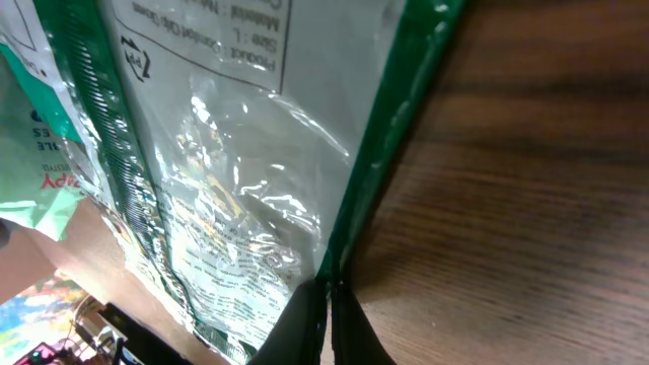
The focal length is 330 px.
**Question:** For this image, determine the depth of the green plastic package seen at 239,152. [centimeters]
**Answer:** 7.0 centimeters

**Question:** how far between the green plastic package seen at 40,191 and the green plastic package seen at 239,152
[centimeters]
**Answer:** 12.2 centimeters

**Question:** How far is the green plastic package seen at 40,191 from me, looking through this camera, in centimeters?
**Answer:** 13.7 centimeters

